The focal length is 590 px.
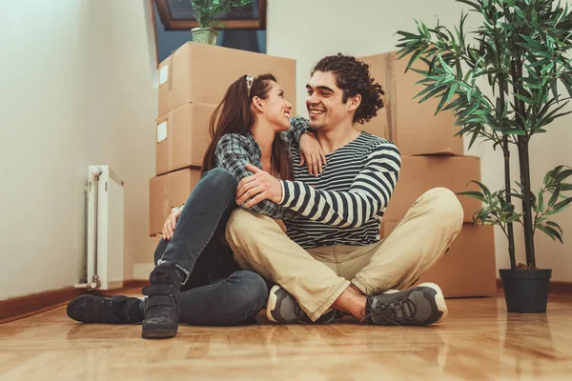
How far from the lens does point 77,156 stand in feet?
7.80

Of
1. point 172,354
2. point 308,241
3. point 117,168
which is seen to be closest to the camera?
point 172,354

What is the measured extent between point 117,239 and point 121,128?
89cm

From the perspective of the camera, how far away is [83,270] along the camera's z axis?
2.49m

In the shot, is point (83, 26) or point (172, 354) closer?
point (172, 354)

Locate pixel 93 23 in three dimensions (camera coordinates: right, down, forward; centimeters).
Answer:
(-89, -78, 272)

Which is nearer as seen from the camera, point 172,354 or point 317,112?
point 172,354

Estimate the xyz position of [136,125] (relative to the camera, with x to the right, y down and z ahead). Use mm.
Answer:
(-875, -383, 3441)

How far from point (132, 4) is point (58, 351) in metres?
2.82

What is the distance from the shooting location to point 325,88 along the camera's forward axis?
5.76 feet

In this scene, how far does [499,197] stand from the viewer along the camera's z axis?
75.5 inches

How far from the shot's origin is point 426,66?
2.40 metres

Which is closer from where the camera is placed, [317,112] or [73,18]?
[317,112]

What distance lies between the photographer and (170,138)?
2.21m

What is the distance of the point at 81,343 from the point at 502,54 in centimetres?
149

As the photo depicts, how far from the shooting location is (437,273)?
2.37 meters

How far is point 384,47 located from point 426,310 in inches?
86.8

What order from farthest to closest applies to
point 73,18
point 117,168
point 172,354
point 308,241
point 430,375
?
point 117,168, point 73,18, point 308,241, point 172,354, point 430,375

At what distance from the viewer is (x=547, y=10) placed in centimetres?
178

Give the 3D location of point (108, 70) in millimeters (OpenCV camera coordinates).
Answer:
(-914, -620, 3018)

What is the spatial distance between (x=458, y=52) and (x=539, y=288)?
791 mm

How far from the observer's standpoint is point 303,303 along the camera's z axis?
1.38 metres

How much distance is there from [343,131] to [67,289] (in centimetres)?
125
